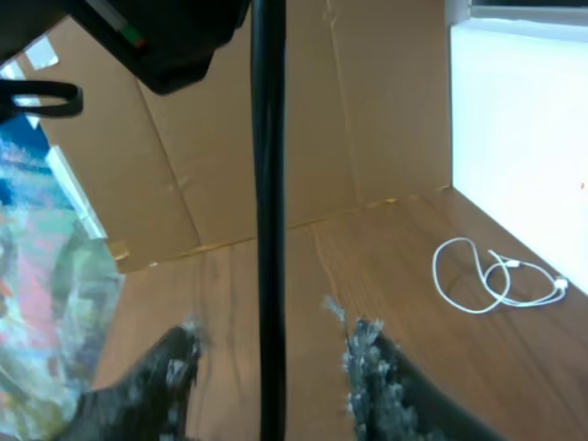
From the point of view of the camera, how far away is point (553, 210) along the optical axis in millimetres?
646

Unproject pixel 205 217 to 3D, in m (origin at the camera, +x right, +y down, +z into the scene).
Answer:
(-0.208, -0.007, 0.912)

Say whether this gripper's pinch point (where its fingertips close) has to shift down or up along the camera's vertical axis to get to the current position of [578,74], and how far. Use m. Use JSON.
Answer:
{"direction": "up", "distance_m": 0.222}

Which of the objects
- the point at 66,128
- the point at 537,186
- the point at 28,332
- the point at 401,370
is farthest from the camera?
the point at 28,332

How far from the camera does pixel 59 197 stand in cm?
84.1

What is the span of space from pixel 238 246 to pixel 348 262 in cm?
27.5

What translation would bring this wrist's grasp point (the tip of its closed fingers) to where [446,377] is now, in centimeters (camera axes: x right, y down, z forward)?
(21.2, 17.8, 45.6)

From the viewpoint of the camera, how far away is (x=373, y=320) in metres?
0.661

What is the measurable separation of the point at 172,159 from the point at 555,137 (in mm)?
675

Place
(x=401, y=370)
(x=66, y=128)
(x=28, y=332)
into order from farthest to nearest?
1. (x=28, y=332)
2. (x=66, y=128)
3. (x=401, y=370)

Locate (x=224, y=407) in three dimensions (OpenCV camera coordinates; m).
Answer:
(-0.102, 0.273, 0.574)

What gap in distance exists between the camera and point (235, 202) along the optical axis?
0.903 metres

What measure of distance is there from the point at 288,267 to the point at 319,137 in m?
0.282

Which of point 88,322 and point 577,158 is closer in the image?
point 577,158

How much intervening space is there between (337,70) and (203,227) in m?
0.452

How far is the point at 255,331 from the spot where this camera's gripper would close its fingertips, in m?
0.620

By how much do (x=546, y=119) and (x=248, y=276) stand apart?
0.580 m

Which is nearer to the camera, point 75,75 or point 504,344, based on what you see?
point 504,344

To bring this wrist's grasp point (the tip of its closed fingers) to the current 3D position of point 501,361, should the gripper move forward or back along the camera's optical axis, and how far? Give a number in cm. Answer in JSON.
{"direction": "forward", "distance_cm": 46.1}

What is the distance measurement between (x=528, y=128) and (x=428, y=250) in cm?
26.6

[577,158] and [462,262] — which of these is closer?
[577,158]

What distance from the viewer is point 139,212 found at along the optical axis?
0.878 metres

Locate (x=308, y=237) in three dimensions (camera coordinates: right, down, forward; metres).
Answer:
(0.030, 0.037, 0.906)

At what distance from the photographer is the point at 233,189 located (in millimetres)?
885

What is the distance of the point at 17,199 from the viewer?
0.827 meters

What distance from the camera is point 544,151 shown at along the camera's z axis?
631mm

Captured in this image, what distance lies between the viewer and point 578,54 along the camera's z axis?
0.525 meters
